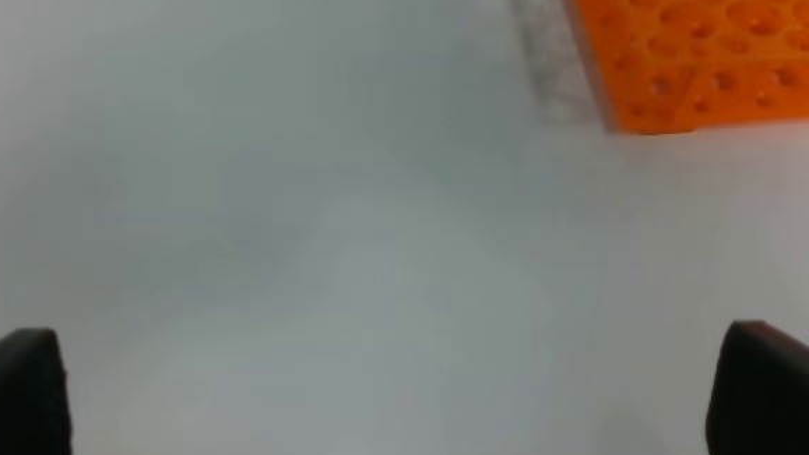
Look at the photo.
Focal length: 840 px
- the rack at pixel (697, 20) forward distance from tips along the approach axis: 27.9cm.
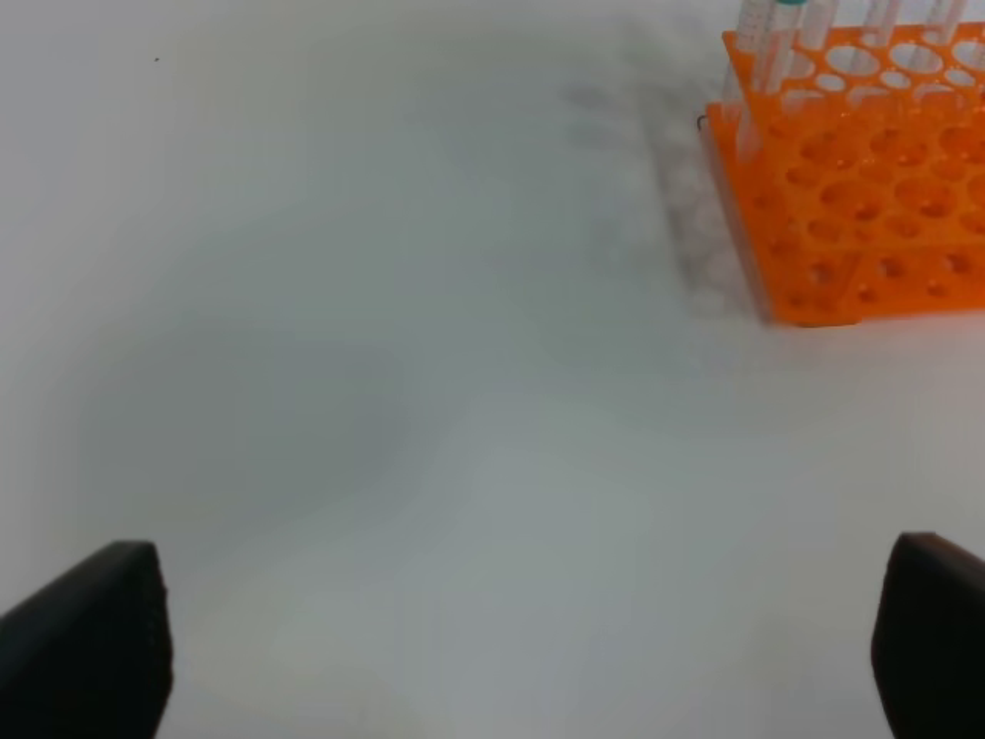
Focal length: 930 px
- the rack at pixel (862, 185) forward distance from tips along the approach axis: 28.3cm.
